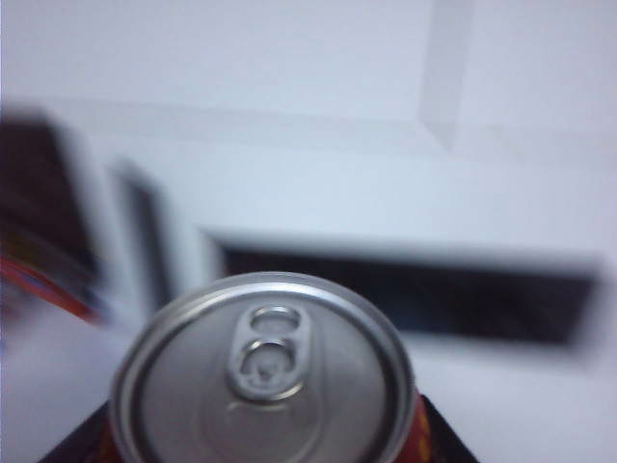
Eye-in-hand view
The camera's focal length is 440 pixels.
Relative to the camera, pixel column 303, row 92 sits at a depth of 8.7in.
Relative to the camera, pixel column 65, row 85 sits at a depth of 9.0in.
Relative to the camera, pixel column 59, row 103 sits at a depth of 9.2in.
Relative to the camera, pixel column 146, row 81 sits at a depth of 8.8in.
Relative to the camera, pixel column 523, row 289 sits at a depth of 10.7in.
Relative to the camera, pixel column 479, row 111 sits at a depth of 8.6in.
